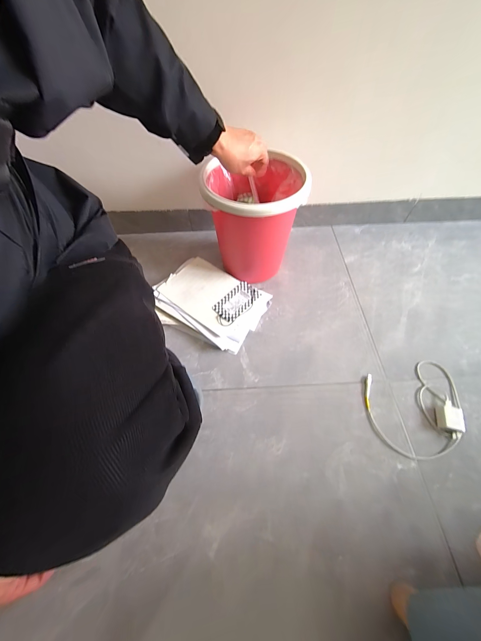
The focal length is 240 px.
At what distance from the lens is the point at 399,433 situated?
0.54m

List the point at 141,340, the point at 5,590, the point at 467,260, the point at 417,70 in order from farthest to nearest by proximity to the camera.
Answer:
the point at 467,260, the point at 417,70, the point at 5,590, the point at 141,340

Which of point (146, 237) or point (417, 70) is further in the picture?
point (146, 237)

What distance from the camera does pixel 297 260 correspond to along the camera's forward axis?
817 millimetres

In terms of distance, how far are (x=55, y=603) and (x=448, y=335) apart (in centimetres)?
103.0

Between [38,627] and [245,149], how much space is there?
2.993 ft

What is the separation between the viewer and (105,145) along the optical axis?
0.56 metres

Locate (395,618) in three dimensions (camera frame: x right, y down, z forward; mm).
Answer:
(247, 475, 387)

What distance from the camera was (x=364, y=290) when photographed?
0.76 metres

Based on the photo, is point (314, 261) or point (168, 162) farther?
point (314, 261)

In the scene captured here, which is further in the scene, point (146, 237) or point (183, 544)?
point (146, 237)

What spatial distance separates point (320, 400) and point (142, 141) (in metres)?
0.74

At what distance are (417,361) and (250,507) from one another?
1.734ft

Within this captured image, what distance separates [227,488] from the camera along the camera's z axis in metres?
0.50

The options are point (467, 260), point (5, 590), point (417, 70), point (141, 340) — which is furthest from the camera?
point (467, 260)

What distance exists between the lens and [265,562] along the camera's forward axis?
1.456ft

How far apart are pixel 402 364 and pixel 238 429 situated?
44.8cm

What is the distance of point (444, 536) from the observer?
0.45 meters

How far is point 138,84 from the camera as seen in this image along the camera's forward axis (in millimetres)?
318

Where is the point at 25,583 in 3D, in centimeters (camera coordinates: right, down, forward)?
(-35.8, 43.8, 40.4)

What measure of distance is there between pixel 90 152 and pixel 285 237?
0.52m

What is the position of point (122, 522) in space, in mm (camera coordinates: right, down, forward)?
(-96, 165, 198)

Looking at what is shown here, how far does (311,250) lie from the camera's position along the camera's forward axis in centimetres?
84.3
